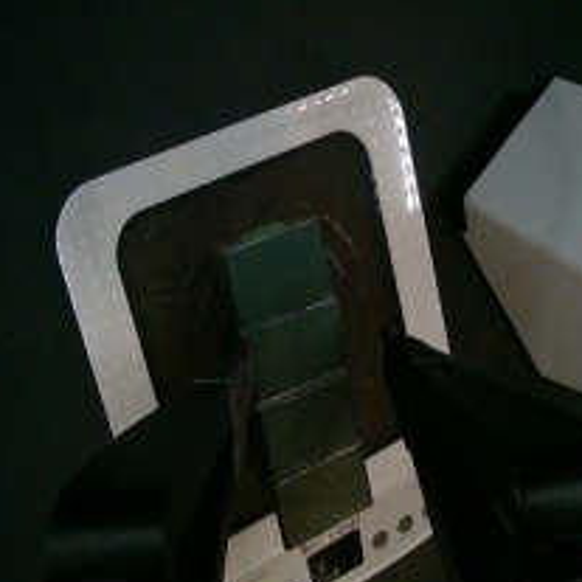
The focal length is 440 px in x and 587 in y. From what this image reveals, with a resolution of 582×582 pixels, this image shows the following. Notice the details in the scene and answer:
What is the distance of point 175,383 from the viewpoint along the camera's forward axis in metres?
0.203

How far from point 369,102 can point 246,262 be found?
0.098 m

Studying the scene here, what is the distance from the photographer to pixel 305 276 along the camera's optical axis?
0.547 feet

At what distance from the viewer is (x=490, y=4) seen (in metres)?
0.250

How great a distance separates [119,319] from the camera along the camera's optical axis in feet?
0.633

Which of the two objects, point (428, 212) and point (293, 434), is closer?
point (293, 434)

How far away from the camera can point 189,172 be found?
0.638 feet

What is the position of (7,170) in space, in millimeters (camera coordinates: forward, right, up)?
(190, -120, 39)

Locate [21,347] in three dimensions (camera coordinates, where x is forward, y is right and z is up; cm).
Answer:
(19.6, -11.8, -1.8)

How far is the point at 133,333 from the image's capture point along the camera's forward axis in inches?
7.68

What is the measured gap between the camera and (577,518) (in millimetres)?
70

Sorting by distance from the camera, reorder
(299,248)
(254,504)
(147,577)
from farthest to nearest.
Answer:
(254,504) → (299,248) → (147,577)

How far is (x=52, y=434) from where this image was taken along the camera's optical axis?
201 mm

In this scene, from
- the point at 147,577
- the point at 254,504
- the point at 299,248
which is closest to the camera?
the point at 147,577

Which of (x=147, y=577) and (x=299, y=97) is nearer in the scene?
(x=147, y=577)

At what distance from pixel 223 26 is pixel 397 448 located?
0.592ft

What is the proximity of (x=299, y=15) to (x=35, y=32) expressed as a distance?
0.117 m

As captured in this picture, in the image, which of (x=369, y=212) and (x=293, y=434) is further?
(x=369, y=212)

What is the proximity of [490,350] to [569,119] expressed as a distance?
0.107 metres

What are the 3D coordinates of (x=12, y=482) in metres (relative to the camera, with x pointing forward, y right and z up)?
(0.200, -0.124, -0.064)

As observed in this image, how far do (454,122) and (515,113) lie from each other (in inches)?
1.62

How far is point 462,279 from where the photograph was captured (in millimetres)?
259

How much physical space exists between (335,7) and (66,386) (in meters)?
0.189
